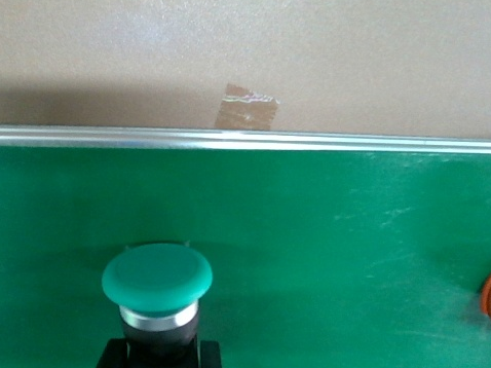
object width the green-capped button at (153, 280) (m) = 0.037
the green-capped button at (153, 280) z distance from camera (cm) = 13.1
